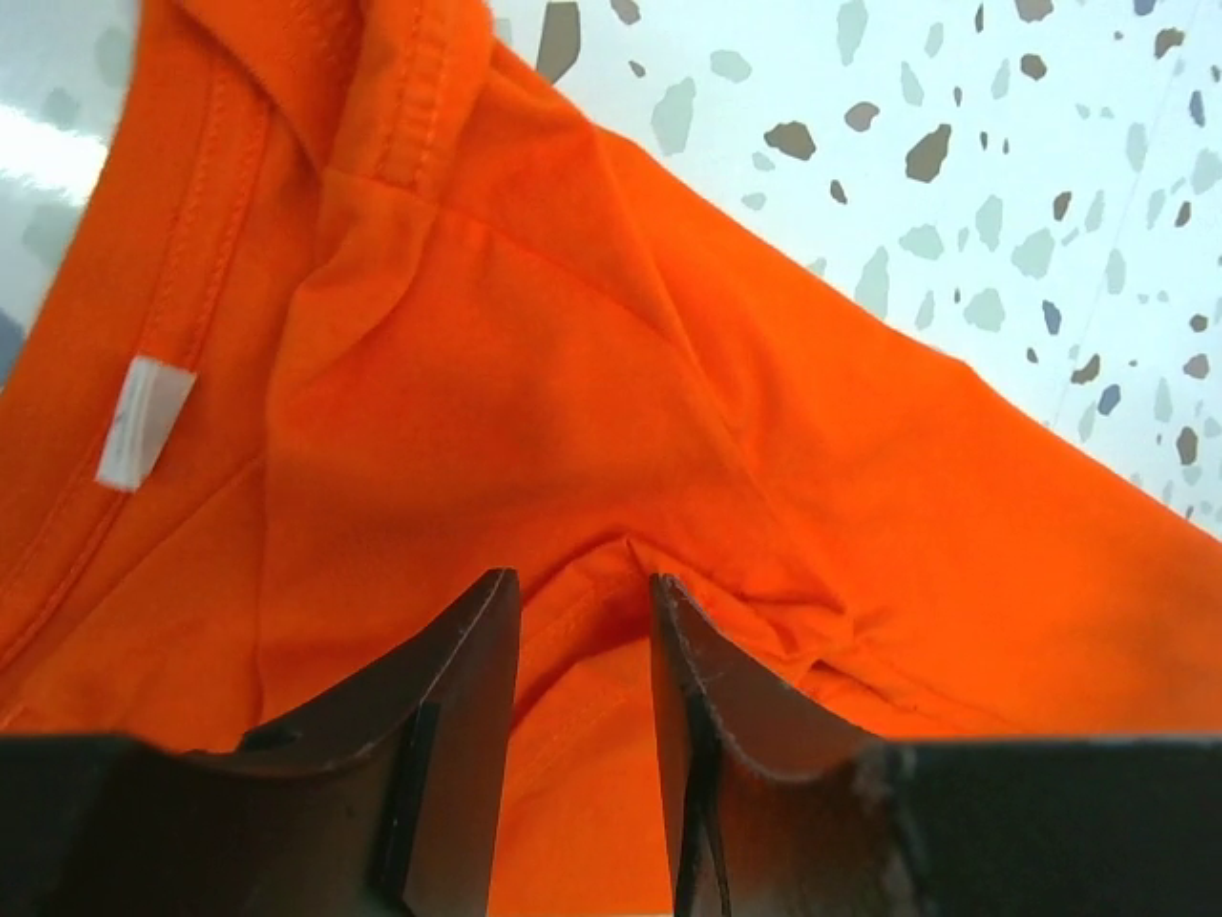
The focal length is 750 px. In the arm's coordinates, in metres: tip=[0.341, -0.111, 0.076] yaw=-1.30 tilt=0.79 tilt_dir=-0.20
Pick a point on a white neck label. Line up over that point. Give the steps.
White neck label: pixel (146, 421)
Spot straight below the gripper: (508, 531)
Error right in the image ≈ -0.080 m
Error up in the image ≈ 0.030 m
Image right, in the arm's axes = (cos(yaw), sin(yaw)) = (cos(-1.30), sin(-1.30)) = (0.267, -0.964)
Image up, in the arm's axes = (-sin(yaw), cos(yaw)) = (0.964, 0.267)
Move = error right × image right + error up × image up = -0.080 × (0.267, -0.964) + 0.030 × (0.964, 0.267) = (0.008, 0.085) m
Goal = tip + move = (0.341, -0.111) + (0.008, 0.085) = (0.349, -0.026) m
Length of the move = √(0.008² + 0.085²) = 0.085 m
Lined up already (within 0.02 m)? 0.085 ≥ 0.02, so no
